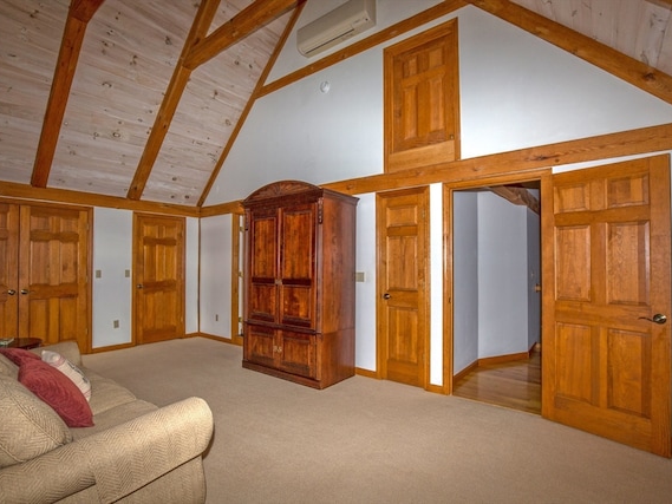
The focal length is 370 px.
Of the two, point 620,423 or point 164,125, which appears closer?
point 620,423

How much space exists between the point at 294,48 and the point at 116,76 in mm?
2304

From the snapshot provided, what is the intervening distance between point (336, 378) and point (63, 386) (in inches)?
103

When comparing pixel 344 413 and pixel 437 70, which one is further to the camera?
pixel 437 70

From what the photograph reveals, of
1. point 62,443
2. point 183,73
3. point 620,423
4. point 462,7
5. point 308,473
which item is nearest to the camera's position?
point 62,443

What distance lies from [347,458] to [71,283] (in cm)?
478

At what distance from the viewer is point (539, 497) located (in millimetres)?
2075

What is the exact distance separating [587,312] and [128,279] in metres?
5.86

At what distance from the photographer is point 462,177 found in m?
3.61

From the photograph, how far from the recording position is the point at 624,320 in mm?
2737

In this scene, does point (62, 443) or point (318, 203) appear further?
point (318, 203)

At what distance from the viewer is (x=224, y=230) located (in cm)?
614

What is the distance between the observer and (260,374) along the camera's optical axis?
13.9ft

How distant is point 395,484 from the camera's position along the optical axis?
2156 millimetres

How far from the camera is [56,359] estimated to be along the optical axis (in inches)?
87.4

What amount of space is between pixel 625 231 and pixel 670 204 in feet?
0.97

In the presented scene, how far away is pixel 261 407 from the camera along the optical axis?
3256mm

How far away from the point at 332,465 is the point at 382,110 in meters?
3.53

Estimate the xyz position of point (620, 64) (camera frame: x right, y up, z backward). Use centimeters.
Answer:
(209, 138, -279)

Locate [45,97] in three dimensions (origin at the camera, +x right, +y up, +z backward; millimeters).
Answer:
(-3266, 1738, -4042)

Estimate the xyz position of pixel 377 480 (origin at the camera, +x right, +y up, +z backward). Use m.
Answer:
(0.24, -1.35, -2.19)

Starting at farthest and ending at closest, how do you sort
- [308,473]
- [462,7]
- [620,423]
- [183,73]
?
[183,73] > [462,7] > [620,423] > [308,473]

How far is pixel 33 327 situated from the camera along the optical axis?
15.8ft
